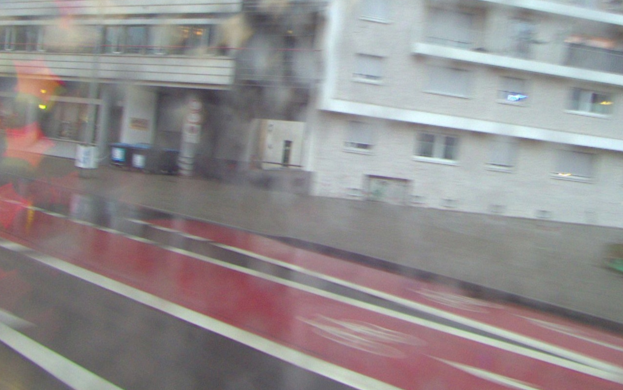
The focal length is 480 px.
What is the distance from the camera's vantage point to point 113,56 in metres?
26.5

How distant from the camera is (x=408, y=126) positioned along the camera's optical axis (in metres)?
22.7

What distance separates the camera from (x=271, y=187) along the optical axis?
25865 millimetres

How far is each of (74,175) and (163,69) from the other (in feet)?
22.1

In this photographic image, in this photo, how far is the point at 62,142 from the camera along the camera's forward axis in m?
30.0

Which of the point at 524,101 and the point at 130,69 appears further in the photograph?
the point at 130,69

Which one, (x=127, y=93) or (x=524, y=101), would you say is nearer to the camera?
(x=524, y=101)

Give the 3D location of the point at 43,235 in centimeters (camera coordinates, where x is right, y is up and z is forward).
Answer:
(-438, -62, 851)

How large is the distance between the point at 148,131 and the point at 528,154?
20912 mm

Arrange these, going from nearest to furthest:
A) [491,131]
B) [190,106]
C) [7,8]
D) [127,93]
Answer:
[491,131] → [190,106] → [127,93] → [7,8]

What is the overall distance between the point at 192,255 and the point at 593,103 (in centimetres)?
2132

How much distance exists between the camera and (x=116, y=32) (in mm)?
26752

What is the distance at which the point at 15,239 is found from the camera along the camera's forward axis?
7.61 metres

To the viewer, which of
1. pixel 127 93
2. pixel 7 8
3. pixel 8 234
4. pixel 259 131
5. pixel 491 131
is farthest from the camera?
pixel 259 131

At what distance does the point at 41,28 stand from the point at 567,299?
1249 inches

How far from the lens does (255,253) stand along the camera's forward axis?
29.4 ft

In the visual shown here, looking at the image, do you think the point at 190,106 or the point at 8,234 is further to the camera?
the point at 190,106

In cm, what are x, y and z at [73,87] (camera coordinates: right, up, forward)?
(-1382, 608, 2987)

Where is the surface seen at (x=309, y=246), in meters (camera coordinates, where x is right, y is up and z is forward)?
(-0.03, -1.03, 10.26)

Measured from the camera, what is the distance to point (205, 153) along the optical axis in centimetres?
2508

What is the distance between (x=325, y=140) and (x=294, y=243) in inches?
497

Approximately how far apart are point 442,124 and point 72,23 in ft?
68.8

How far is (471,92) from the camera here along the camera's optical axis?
22309 mm
